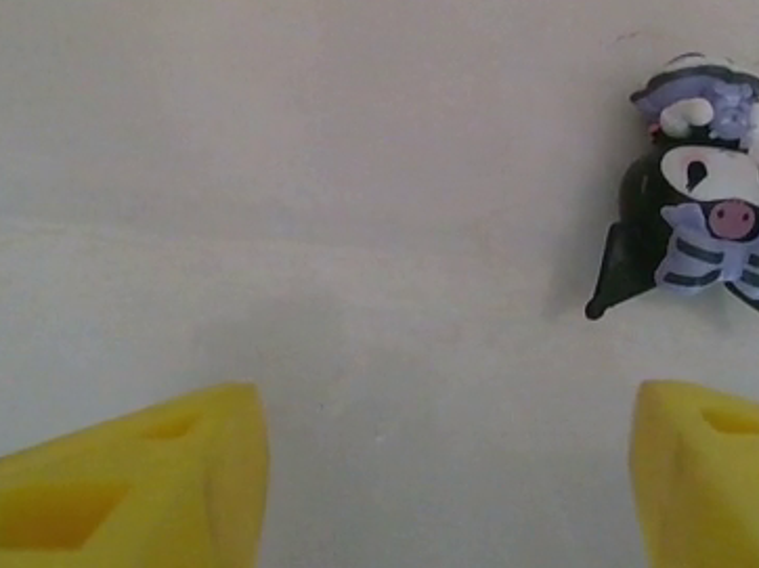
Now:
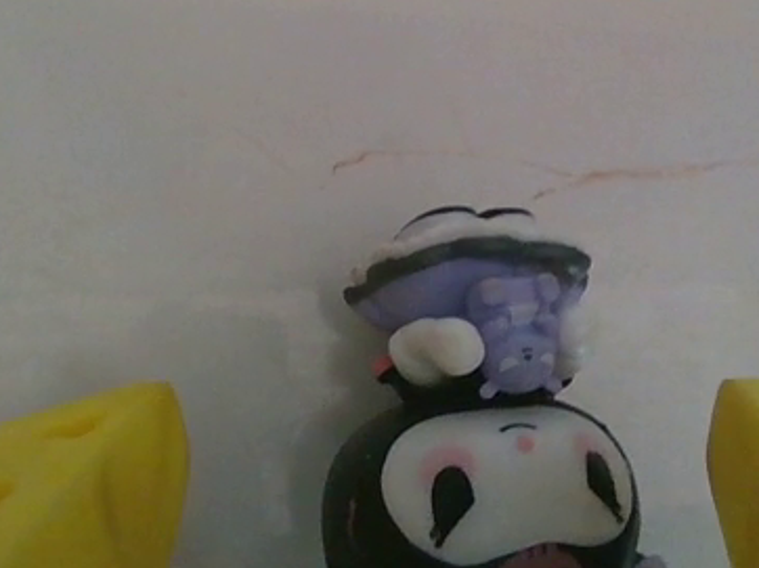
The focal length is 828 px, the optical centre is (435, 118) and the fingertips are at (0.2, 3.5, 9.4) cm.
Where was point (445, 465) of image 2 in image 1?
[695, 160]
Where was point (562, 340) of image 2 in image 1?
[750, 118]
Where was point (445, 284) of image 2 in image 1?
[693, 85]
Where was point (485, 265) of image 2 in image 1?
[713, 78]
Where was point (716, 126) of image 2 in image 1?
out of view
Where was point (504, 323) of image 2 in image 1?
[724, 103]
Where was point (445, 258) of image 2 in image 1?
[692, 74]
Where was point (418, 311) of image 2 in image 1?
[677, 97]
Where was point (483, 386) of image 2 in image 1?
[710, 132]
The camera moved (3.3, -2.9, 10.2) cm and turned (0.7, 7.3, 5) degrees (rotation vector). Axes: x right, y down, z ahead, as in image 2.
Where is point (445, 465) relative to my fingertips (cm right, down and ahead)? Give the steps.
In image 1: (695, 160)
Lens distortion: small
With the camera's turn undone = (695, 160) rotated by (-0.7, -7.3, -5) degrees = (586, 151)
Disparity in y = 151 - 465 = -314 px
Pixels from centre = 151 - 118 = 33 px
Depth = (focal length * move down - pixels from centre * move ahead) / disparity = (828 * (-2.9) - 33 * 10.2) / (-314) = (-2401.2 - 336.6) / (-314) = -2737.8 / (-314) = 8.7 cm
Right of the camera = (x - centre x) * depth / focal length = (445 - 435) * 8.7 / 828 = 0.1 cm
Down from the camera = (y - centre y) * depth / focal length = (465 - 118) * 8.7 / 828 = 3.6 cm
Offset = (right, down, depth) - fingertips = (0.1, 3.6, 8.7) - (0.2, 3.5, 9.4) = (-0.1, 0.1, -0.7) cm
Between the fingers? yes
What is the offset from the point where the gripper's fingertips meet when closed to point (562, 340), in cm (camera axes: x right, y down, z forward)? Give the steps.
In image 1: (750, 118)
Lens distortion: small
With the camera's turn undone = (750, 118) rotated by (-0.7, -7.3, -5) degrees = (634, 106)
Disparity in y = 106 - 340 = -234 px
Pixels from centre = 106 - 118 = -12 px
Depth = (focal length * move down - pixels from centre * move ahead) / disparity = (828 * (-2.9) - (-12) * 10.2) / (-234) = (-2401.2 - (-122.4)) / (-234) = -2278.8 / (-234) = 9.7 cm
Right of the camera = (x - centre x) * depth / focal length = (562 - 435) * 9.7 / 828 = 1.5 cm
Down from the camera = (y - centre y) * depth / focal length = (340 - 118) * 9.7 / 828 = 2.6 cm
Offset = (right, down, depth) - fingertips = (1.5, 2.6, 9.7) - (0.2, 3.5, 9.4) = (1.3, -0.9, 0.3) cm
Between the fingers? maybe
